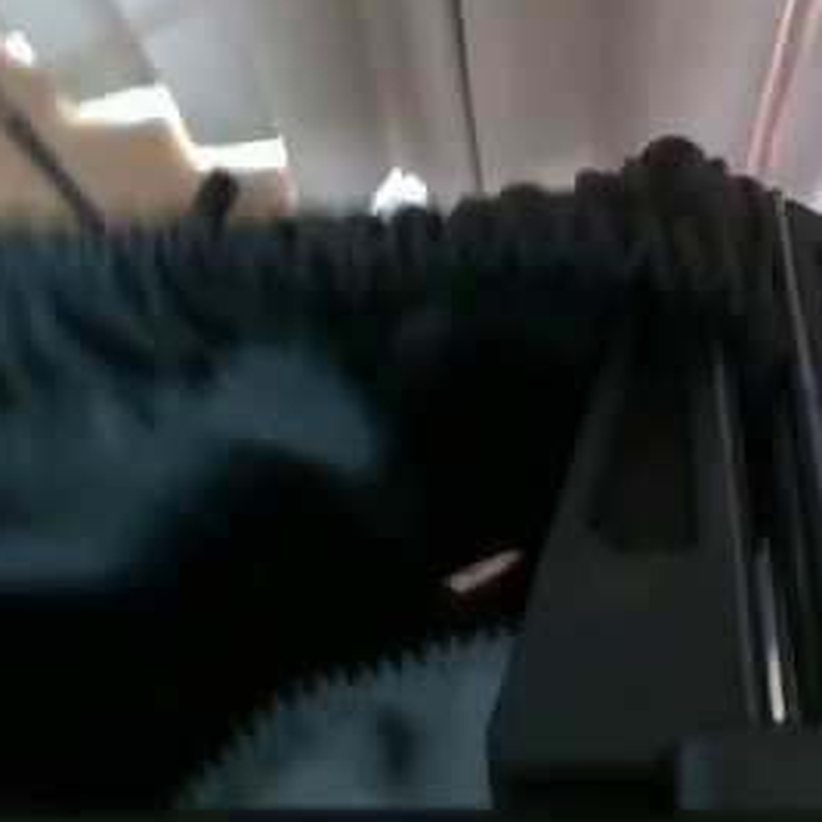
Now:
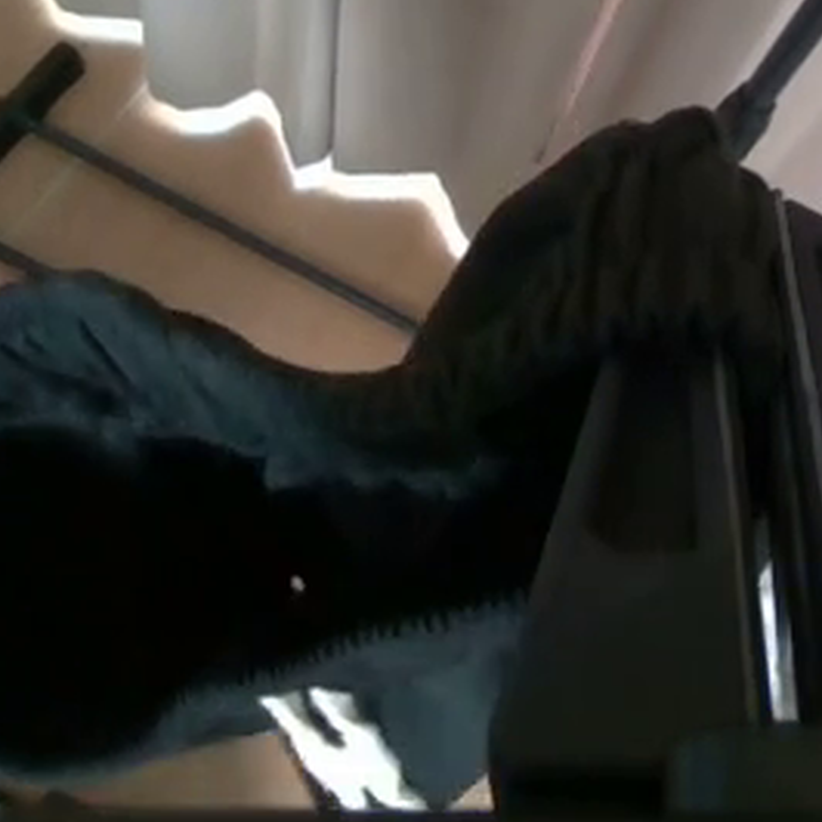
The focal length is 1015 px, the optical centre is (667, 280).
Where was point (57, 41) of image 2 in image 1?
[208, 174]
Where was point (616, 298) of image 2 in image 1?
on the gripper
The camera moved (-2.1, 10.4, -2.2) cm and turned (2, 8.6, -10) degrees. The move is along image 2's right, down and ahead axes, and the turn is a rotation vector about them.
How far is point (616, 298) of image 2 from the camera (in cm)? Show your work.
Match in image 1: it moves with the camera, so can't triangulate
Depth ≈ 10.4 cm
